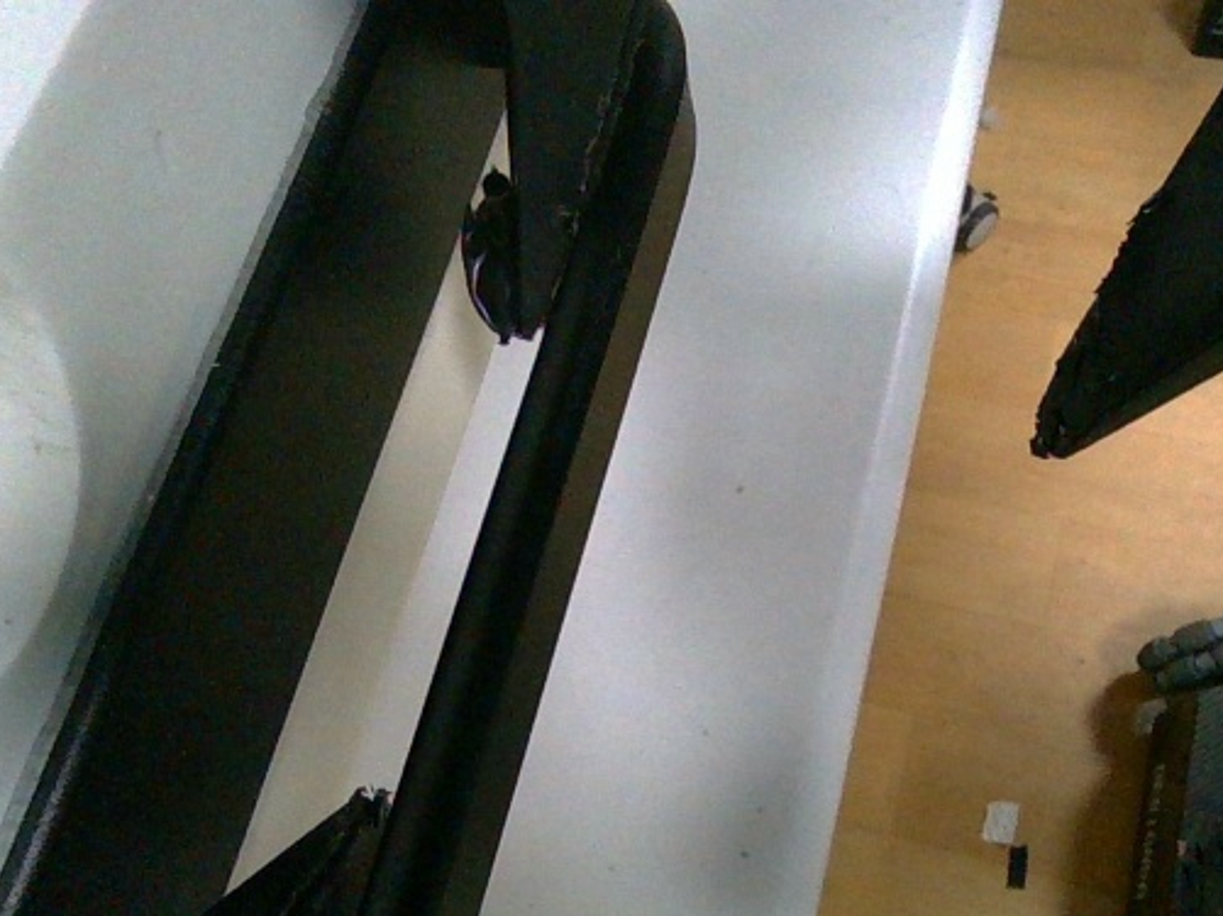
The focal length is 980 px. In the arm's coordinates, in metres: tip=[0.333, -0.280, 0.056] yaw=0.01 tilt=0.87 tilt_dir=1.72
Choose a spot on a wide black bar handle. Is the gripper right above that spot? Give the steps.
Wide black bar handle: pixel (516, 663)
Where the gripper would land: (808, 883)
Error right in the image ~ -0.024 m
Error up in the image ~ 0.011 m
Image right, in the arm's axes = (cos(yaw), sin(yaw)) = (cos(0.01), sin(0.01)) = (1.000, 0.010)
Image up, in the arm's axes = (-sin(yaw), cos(yaw)) = (-0.010, 1.000)
Move = error right * image right + error up * image up = -0.024 * (1.000, 0.010) + 0.011 * (-0.010, 1.000) = (-0.024, 0.011) m
New position = tip + move = (0.333, -0.280) + (-0.024, 0.011) = (0.309, -0.269) m
Length of the move = sqrt((-0.024)**2 + 0.011**2) = 0.026 m
Lined up (within 0.02 m)? 0.026 >= 0.02, so no
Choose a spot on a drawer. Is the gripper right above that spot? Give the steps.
Drawer: pixel (3, 272)
Where the gripper would land: (808, 883)
Error right in the image ~ -0.055 m
Error up in the image ~ 0.033 m
Image right, in the arm's axes = (cos(yaw), sin(yaw)) = (cos(0.01), sin(0.01)) = (1.000, 0.010)
Image up, in the arm's axes = (-sin(yaw), cos(yaw)) = (-0.010, 1.000)
Move = error right * image right + error up * image up = -0.055 * (1.000, 0.010) + 0.033 * (-0.010, 1.000) = (-0.055, 0.032) m
New position = tip + move = (0.333, -0.280) + (-0.055, 0.032) = (0.278, -0.248) m
Length of the move = sqrt((-0.055)**2 + 0.032**2) = 0.064 m
Lined up (within 0.02 m)? 0.064 >= 0.02, so no
